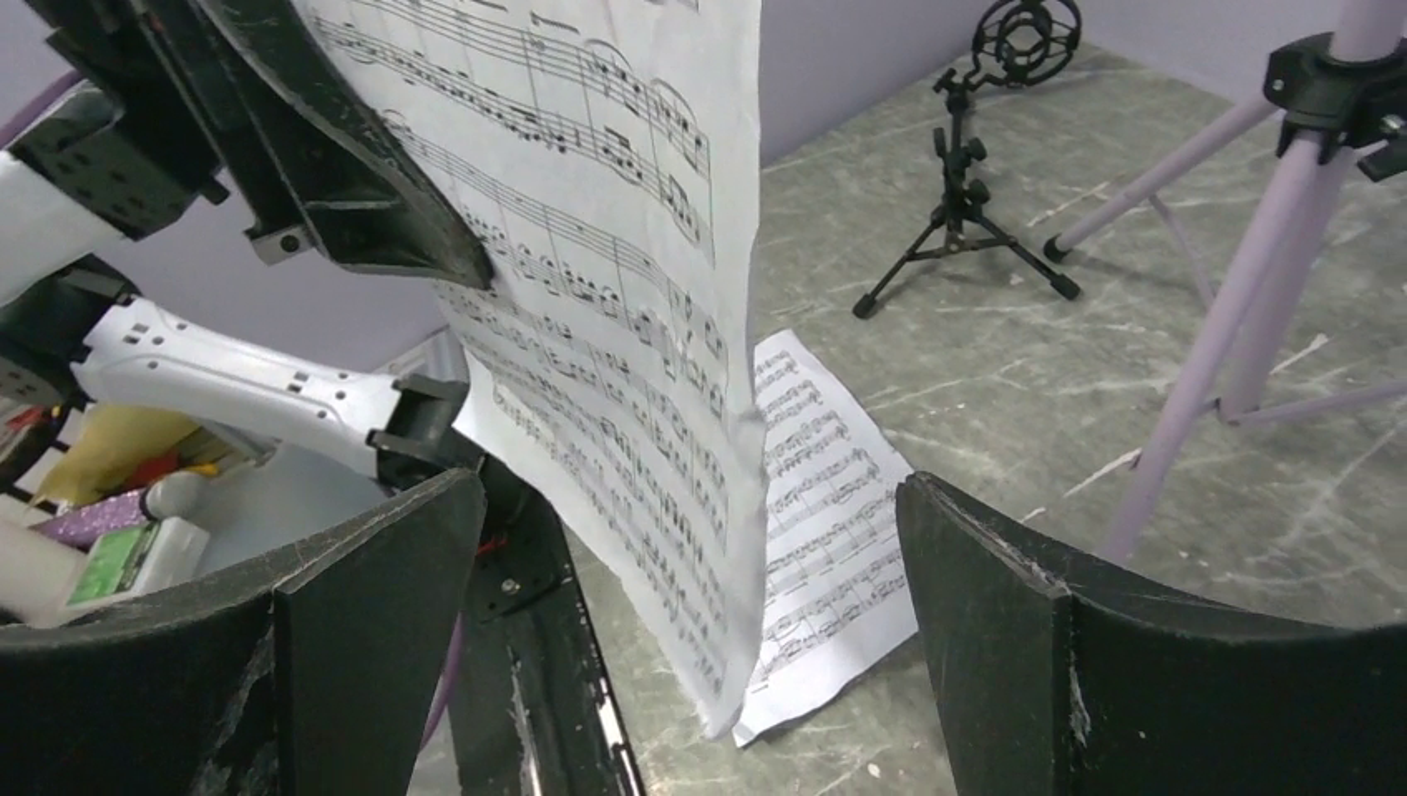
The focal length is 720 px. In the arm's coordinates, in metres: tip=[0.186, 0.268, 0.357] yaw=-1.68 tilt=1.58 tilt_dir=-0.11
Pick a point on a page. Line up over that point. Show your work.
Page: pixel (569, 106)
Where the gripper would land: (733, 550)
Offset right in the image ≈ -0.004 m
Offset up in the image ≈ 0.052 m
Image right, in the arm's axes = (cos(yaw), sin(yaw)) = (cos(-1.68), sin(-1.68)) = (-0.109, -0.994)
Image up, in the arm's axes = (-sin(yaw), cos(yaw)) = (0.994, -0.109)
Move = offset right × image right + offset up × image up = -0.004 × (-0.109, -0.994) + 0.052 × (0.994, -0.109) = (0.052, -0.002) m
Target = tip + move = (0.186, 0.268) + (0.052, -0.002) = (0.238, 0.266) m
Distance to move = √(0.052² + (-0.002)²) = 0.052 m
Lined up before the move (within 0.02 m)? 0.052 ≥ 0.02, so no
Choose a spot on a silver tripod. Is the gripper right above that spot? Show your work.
Silver tripod: pixel (1336, 75)
Where the gripper would land: (733, 550)
Offset right in the image ≈ 0.222 m
Offset up in the image ≈ 0.181 m
Image right, in the arm's axes = (cos(yaw), sin(yaw)) = (cos(-1.68), sin(-1.68)) = (-0.109, -0.994)
Image up, in the arm's axes = (-sin(yaw), cos(yaw)) = (0.994, -0.109)
Move = offset right × image right + offset up × image up = 0.222 × (-0.109, -0.994) + 0.181 × (0.994, -0.109) = (0.156, -0.240) m
Target = tip + move = (0.186, 0.268) + (0.156, -0.240) = (0.342, 0.028) m
Distance to move = √(0.156² + (-0.240)²) = 0.286 m
Lined up (within 0.02 m)? 0.286 ≥ 0.02, so no
